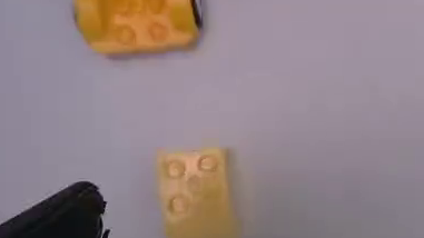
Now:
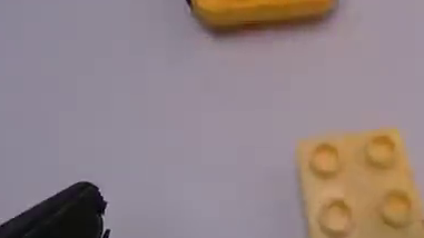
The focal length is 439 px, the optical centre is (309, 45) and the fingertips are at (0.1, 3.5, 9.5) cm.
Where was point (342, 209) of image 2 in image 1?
[182, 199]
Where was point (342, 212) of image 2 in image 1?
[183, 201]
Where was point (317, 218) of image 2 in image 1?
[167, 203]
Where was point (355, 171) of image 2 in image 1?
[192, 175]
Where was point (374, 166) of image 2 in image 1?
[203, 172]
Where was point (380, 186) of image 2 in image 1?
[206, 185]
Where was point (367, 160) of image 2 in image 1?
[199, 169]
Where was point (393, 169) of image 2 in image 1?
[215, 174]
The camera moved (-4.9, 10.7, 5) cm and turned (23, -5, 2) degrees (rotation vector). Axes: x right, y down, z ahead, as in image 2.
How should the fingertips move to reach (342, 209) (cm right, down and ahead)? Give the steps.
Match in image 1: (182, 199)
Lens distortion: small
Without the rotation = (182, 199) rotated by (-23, 5, -2) degrees = (205, 443)
Parallax in y = 443 - 209 = 234 px
Pixels from centre = 443 - 45 = 398 px
Depth = (focal length · move down - pixels from centre · move ahead) / parallax = (439 · 10.7 - 398 · 5) / 234 = (4697.3 - 1990) / 234 = 2707.3 / 234 = 11.6 cm
Right of the camera = (x - centre x) · depth / focal length = (342 - 309) · 11.6 / 439 = 0.9 cm
Down from the camera = (y - centre y) · depth / focal length = (209 - 45) · 11.6 / 439 = 4.3 cm
From the fingertips = (right, down, depth) - fingertips = (0.9, 4.3, 11.6) - (0.1, 3.5, 9.5) = (0.8, 0.8, 2.1) cm
If I closed now, would that point be between the fingertips? no
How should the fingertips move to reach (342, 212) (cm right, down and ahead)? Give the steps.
Match in image 1: (183, 201)
Lens distortion: small
Without the rotation = (183, 201) rotated by (-23, 5, -2) degrees = (206, 446)
Parallax in y = 446 - 212 = 234 px
Pixels from centre = 446 - 45 = 401 px
Depth = (focal length · move down - pixels from centre · move ahead) / parallax = (439 · 10.7 - 401 · 5) / 234 = (4697.3 - 2005) / 234 = 2692.3 / 234 = 11.5 cm
Right of the camera = (x - centre x) · depth / focal length = (342 - 309) · 11.5 / 439 = 0.9 cm
Down from the camera = (y - centre y) · depth / focal length = (212 - 45) · 11.5 / 439 = 4.4 cm
From the fingertips = (right, down, depth) - fingertips = (0.9, 4.4, 11.5) - (0.1, 3.5, 9.5) = (0.8, 0.9, 2.0) cm
If I closed now, would that point be between the fingertips? maybe
